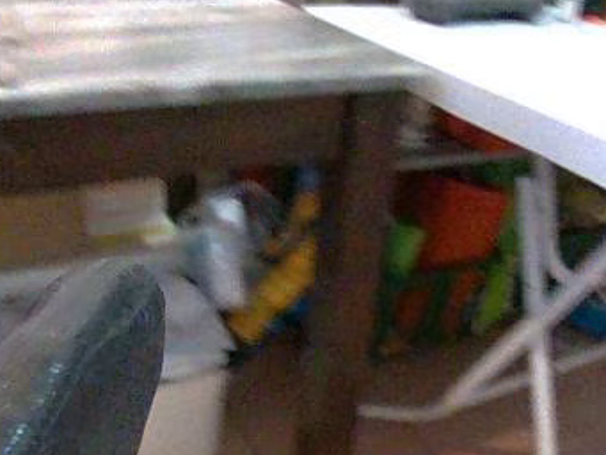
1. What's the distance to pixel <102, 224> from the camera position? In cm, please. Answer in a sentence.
From the viewpoint of this photo, pixel <102, 224> is 116.1cm away.
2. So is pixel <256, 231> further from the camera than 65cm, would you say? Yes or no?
Yes.
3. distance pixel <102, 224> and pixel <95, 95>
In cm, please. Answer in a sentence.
Taking depth into account, pixel <102, 224> and pixel <95, 95> are 62.7cm apart.
